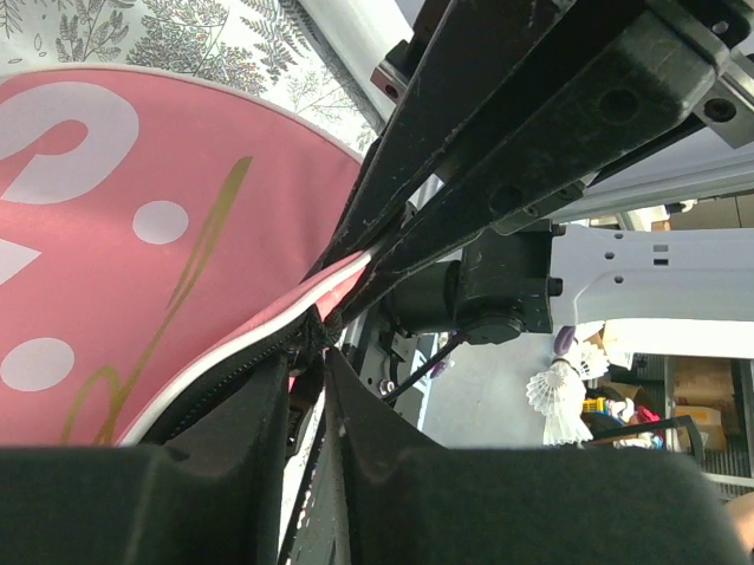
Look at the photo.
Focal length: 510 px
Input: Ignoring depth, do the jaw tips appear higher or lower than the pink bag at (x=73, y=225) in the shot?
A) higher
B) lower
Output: B) lower
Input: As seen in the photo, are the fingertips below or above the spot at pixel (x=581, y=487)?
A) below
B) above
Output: B) above
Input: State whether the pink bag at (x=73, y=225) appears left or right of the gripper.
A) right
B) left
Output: B) left
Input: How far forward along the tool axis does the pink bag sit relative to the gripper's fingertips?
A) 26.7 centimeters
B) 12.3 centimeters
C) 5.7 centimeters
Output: C) 5.7 centimeters
